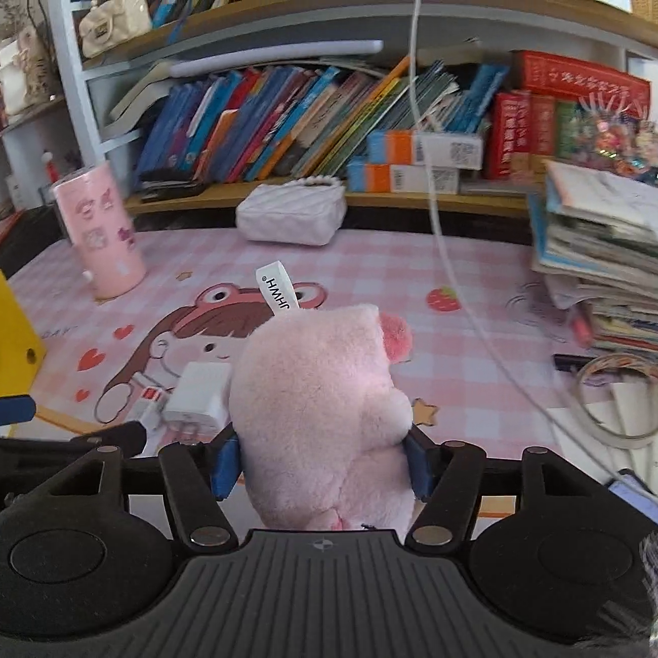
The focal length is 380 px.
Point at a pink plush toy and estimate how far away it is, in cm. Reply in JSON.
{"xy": [324, 405], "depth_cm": 10.9}
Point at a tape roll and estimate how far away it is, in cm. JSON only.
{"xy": [623, 400], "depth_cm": 21.7}
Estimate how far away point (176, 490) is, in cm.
7.0
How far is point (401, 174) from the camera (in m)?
0.45
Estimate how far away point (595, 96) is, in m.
0.32
